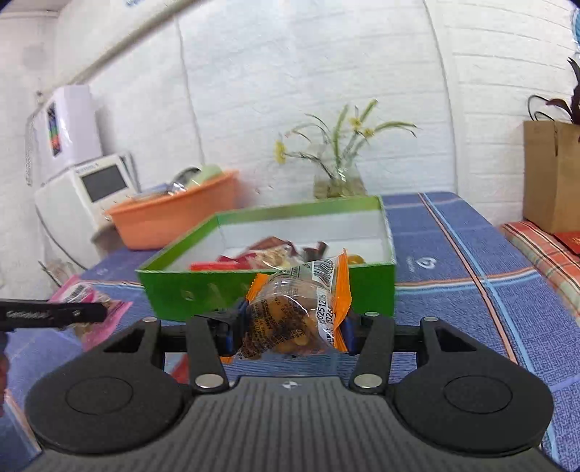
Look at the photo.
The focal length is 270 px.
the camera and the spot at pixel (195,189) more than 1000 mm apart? Nope
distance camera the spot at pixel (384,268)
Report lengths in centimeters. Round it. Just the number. 20
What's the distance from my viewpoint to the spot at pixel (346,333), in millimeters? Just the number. 105
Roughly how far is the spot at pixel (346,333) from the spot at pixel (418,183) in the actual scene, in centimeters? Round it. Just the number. 60
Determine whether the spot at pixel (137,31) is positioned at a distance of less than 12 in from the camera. Nope
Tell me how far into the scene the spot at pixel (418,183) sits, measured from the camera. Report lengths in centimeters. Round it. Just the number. 60
